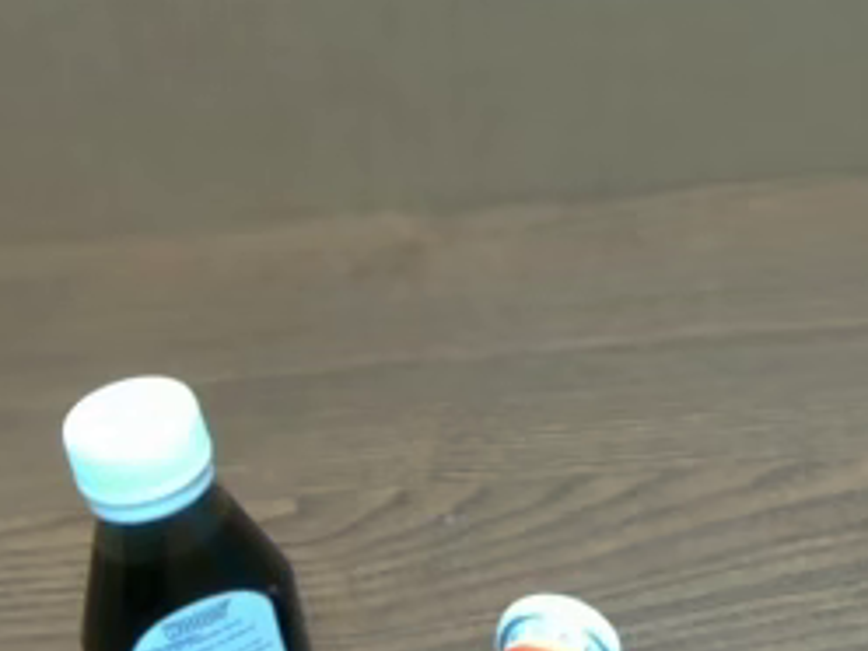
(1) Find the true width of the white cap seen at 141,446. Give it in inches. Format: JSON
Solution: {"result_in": 1.1}
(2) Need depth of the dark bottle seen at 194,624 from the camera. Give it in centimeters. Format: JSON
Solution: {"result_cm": 26.7}
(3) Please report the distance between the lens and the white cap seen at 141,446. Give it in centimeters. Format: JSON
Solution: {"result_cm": 25.1}
